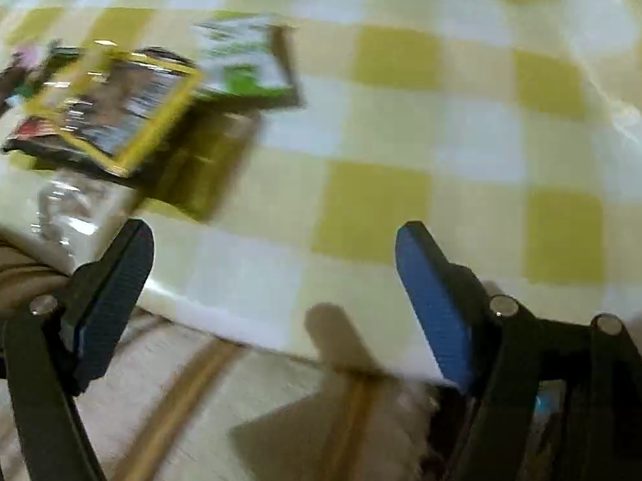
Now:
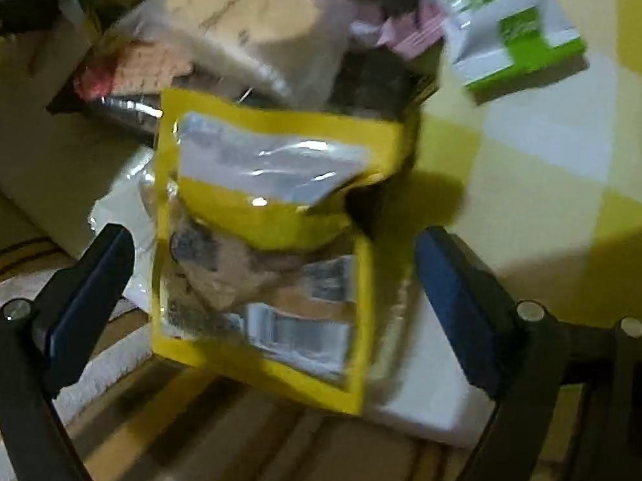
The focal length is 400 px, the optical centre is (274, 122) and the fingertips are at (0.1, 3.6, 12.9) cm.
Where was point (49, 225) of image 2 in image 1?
[5, 231]
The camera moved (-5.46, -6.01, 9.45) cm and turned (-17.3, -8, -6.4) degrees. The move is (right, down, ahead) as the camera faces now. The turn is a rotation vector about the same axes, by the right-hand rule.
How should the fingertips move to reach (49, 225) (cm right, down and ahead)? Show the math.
In image 1: (5, 231)
Lens distortion: significant, but it mostly cancels in the depth
Corrected for the turn = (5, 231) rotated by (17.3, 8, 6.4) degrees = (82, 80)
Parallax in y = 80 - 225 = -145 px
Pixels from centre = 80 - 122 = -42 px
Depth = (focal length * move down - pixels from centre * move ahead) / parallax = (400 * (-6.01) - (-42) * 9.45) / (-145) = (-2404 - (-396.9)) / (-145) = -2007.1 / (-145) = 13.8 cm
Right of the camera: about -9.0 cm
Down from the camera: about 4.1 cm
From the fingertips = (right, down, depth) - fingertips = (-9.0, 4.1, 13.8) - (0.1, 3.6, 12.9) = (-9.1, 0.5, 0.9) cm
Would the fingertips close on that exact spot? no
